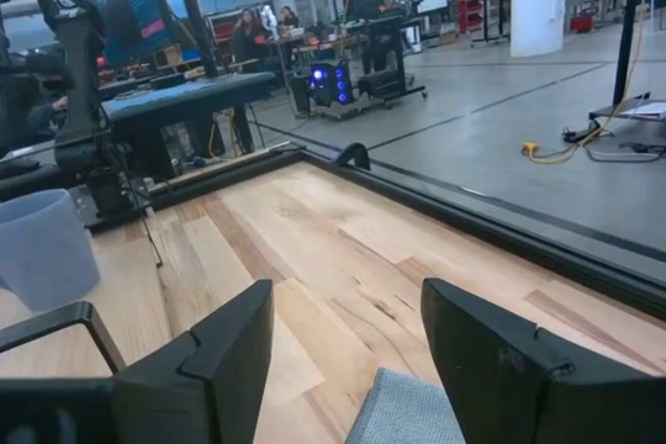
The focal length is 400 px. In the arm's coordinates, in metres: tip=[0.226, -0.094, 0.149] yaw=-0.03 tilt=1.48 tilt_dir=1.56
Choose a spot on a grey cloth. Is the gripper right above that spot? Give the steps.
Grey cloth: at (405, 417)
Going straight down, the gripper lands: below the image
Offset right in the image ≈ 0.026 m
Offset up in the image ≈ 0.080 m
Image right, in the arm's axes = (cos(yaw), sin(yaw)) = (cos(-0.03), sin(-0.03)) = (1.000, -0.030)
Image up, in the arm's axes = (-sin(yaw), cos(yaw)) = (0.030, 1.000)
Move = offset right × image right + offset up × image up = 0.026 × (1.000, -0.030) + 0.080 × (0.030, 1.000) = (0.028, 0.079) m
New position = tip + move = (0.226, -0.094) + (0.028, 0.079) = (0.254, -0.015) m
Length of the move = √(0.028² + 0.079²) = 0.084 m
Lined up (within 0.02 m)? 0.084 ≥ 0.02, so no
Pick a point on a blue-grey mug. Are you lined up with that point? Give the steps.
Blue-grey mug: at (27, 234)
Going straight down, the gripper lands: below the image
Offset right in the image ≈ -0.277 m
Offset up in the image ≈ 0.226 m
Image right, in the arm's axes = (cos(yaw), sin(yaw)) = (cos(-0.03), sin(-0.03)) = (1.000, -0.030)
Image up, in the arm's axes = (-sin(yaw), cos(yaw)) = (0.030, 1.000)
Move = offset right × image right + offset up × image up = -0.277 × (1.000, -0.030) + 0.226 × (0.030, 1.000) = (-0.270, 0.234) m
New position = tip + move = (0.226, -0.094) + (-0.270, 0.234) = (-0.044, 0.140) m
Length of the move = √((-0.270)² + 0.234²) = 0.357 m
Lined up (within 0.02 m)? 0.357 ≥ 0.02, so no
